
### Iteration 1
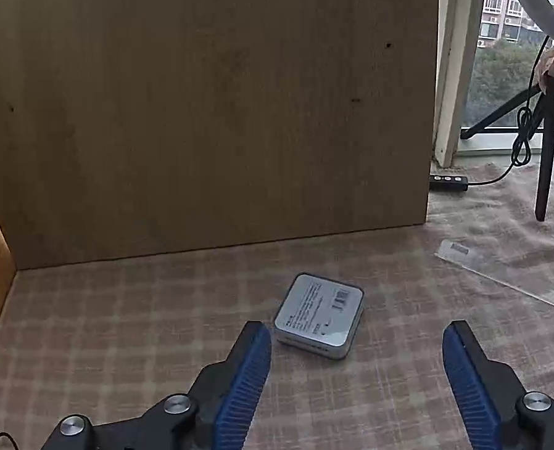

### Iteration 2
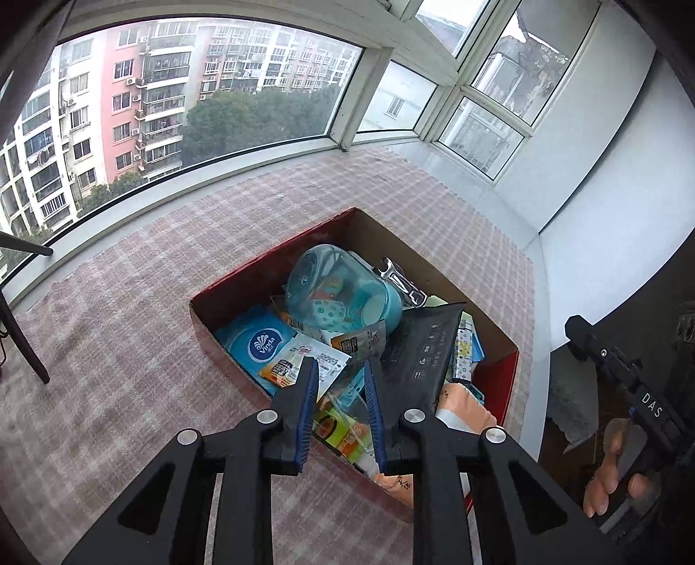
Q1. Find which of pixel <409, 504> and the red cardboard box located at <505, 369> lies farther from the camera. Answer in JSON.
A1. {"estimate": "red cardboard box located at <505, 369>"}

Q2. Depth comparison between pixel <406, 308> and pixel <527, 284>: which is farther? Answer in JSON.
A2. {"estimate": "pixel <527, 284>"}

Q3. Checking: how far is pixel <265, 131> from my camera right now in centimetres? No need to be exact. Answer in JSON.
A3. {"estimate_cm": 48}

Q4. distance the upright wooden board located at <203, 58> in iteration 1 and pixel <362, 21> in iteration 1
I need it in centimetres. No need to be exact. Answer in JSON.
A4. {"estimate_cm": 15}

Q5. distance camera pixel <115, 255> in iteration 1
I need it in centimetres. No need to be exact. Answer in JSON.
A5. {"estimate_cm": 44}

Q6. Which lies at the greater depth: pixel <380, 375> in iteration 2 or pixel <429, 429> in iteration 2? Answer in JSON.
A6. {"estimate": "pixel <380, 375> in iteration 2"}

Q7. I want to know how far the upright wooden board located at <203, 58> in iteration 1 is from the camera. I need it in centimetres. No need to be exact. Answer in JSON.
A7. {"estimate_cm": 33}

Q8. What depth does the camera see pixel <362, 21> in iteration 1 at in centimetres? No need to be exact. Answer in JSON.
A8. {"estimate_cm": 31}

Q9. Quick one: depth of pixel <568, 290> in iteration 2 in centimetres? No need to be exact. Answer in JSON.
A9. {"estimate_cm": 58}

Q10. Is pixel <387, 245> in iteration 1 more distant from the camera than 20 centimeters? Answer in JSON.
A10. {"estimate": true}

